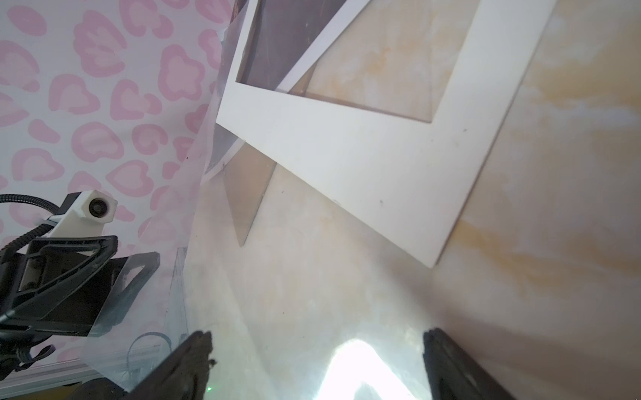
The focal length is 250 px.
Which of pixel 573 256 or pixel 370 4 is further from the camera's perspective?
pixel 370 4

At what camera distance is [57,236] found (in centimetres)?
24.0

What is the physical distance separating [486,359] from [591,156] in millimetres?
59

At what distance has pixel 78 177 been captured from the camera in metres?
0.453

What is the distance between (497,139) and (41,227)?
1.188 feet

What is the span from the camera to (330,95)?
5.98 inches

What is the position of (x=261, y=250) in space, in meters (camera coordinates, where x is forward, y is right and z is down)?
(0.207, -0.048, 0.039)

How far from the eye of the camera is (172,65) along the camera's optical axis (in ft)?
1.502

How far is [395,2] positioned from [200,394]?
17.0cm

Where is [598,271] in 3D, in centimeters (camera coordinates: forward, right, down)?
(6.1, 6.6, 1.6)

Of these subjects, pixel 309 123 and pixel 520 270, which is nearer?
pixel 520 270

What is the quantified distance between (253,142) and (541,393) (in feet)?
0.765

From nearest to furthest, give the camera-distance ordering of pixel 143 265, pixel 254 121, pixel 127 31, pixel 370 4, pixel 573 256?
1. pixel 573 256
2. pixel 370 4
3. pixel 254 121
4. pixel 143 265
5. pixel 127 31

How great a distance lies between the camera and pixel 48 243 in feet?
0.720

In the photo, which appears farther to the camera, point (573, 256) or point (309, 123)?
point (309, 123)

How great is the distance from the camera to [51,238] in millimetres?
222

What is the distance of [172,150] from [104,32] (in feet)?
0.647

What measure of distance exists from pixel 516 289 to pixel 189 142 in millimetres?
574

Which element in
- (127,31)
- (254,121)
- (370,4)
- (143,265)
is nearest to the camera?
(370,4)

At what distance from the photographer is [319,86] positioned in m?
0.161

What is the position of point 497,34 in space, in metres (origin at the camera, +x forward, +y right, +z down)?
(0.084, 0.058, -0.051)

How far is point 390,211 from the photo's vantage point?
0.110m

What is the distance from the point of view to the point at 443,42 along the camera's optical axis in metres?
0.098
